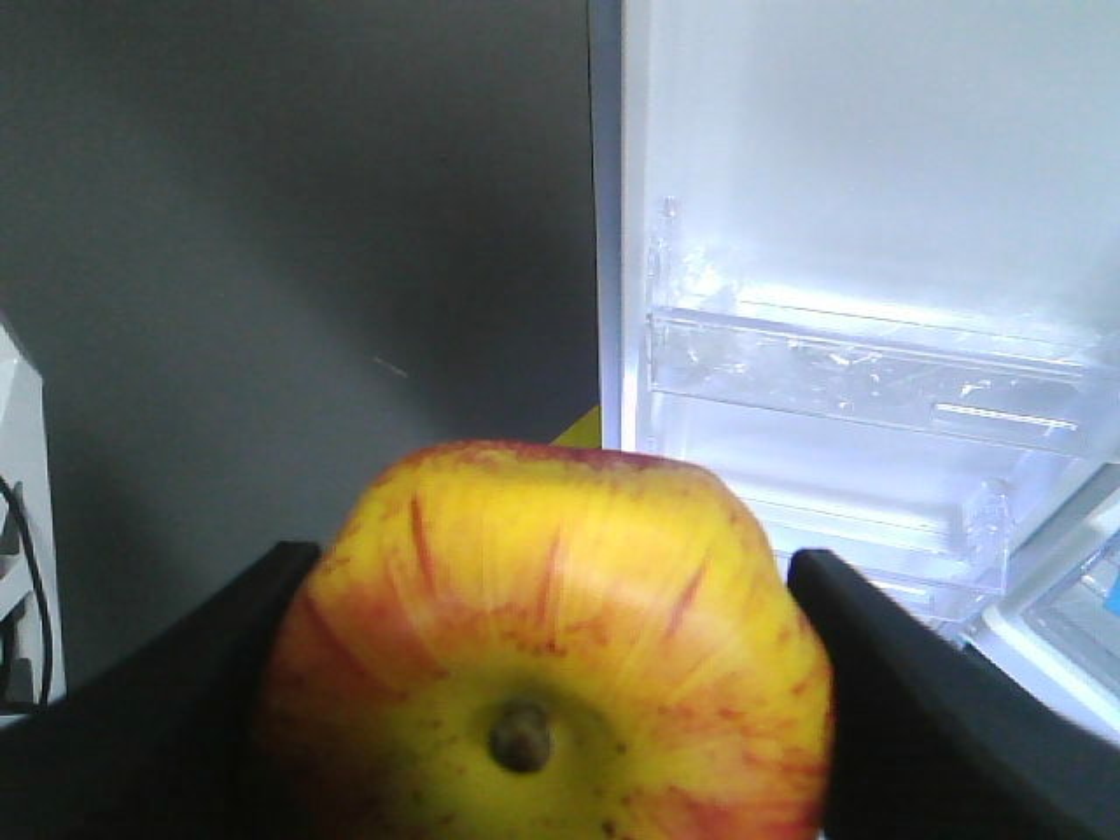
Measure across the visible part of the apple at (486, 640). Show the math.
Actual size: about 6.0 cm
Edges: (275, 640), (818, 640)
Apparent size = 818 - 275 = 543 px
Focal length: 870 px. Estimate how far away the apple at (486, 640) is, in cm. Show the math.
Distance = focal length * actual size / apparent size = 870 * 6.0 / 543 = 9.6 cm
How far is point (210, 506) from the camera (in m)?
1.245
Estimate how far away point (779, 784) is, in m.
0.090
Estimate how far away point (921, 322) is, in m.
0.515
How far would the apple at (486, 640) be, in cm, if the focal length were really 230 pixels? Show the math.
Distance = focal length * actual size / apparent size = 230 * 6.0 / 543 = 2.5 cm
